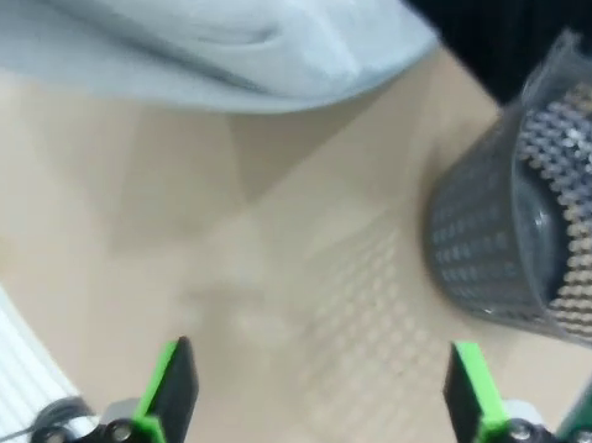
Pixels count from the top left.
Work out how far the basket located at 553,233 is from the camera's viewpoint. I need it in inches. Just the number.

19.7

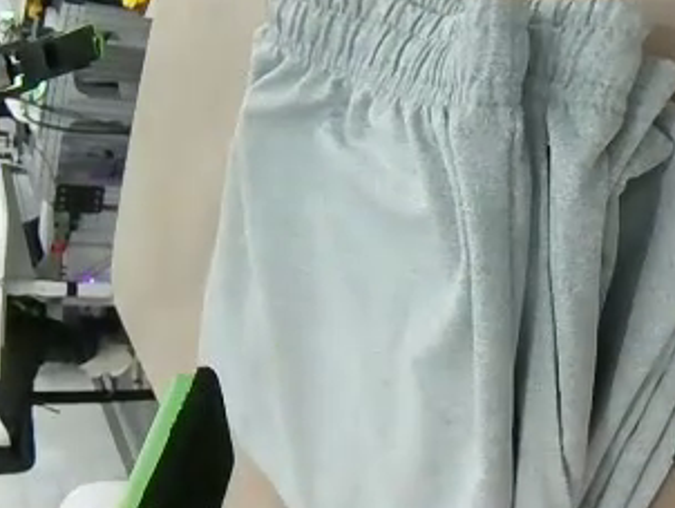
Work out how far the pants located at 454,254 is from the camera's viewpoint. I need it in inches. Just the number.

11.3

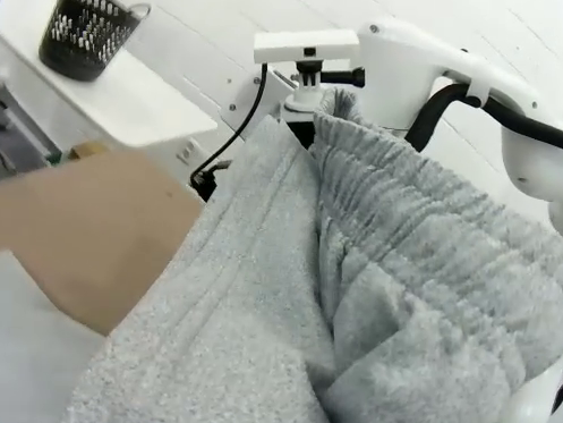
Work out how far pixel 70,59 is from the camera's viewpoint. I need it in inches. Just the number.

33.1

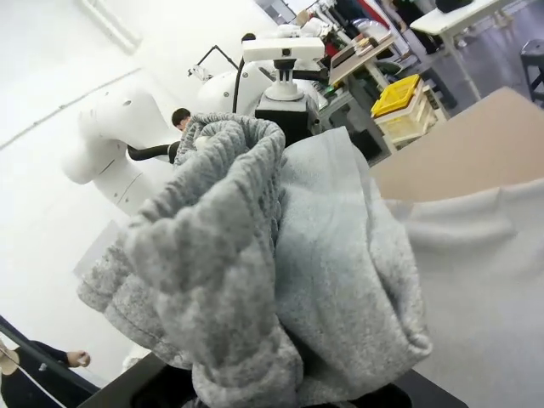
Work out how far pixel 498,336 is from the camera's viewpoint. I need it in inches. Just the number.

10.6

